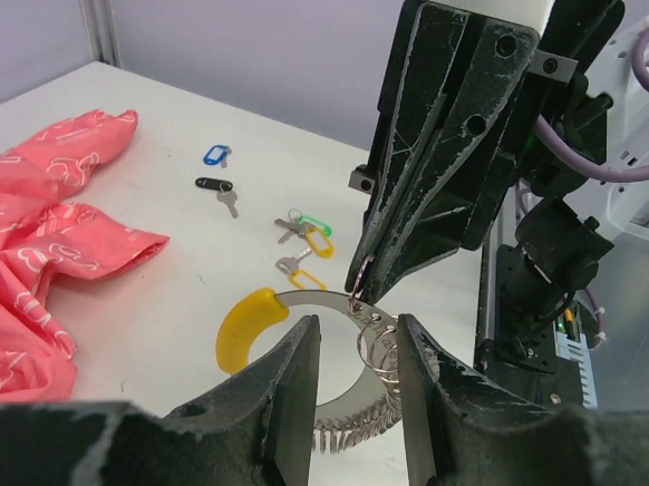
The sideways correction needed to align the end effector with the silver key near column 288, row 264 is 3.3 inches to the left.
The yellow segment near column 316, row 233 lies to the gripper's left.
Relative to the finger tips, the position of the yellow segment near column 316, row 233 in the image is higher.
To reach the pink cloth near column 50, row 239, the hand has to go left.
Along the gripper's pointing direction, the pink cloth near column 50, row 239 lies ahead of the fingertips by 7.2 inches.
